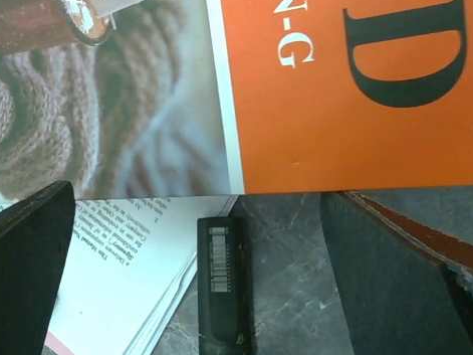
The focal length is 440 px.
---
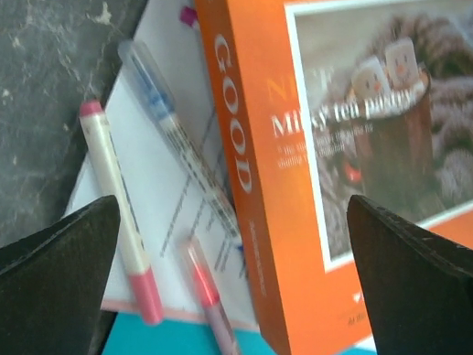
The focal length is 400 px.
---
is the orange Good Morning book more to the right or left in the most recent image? Right.
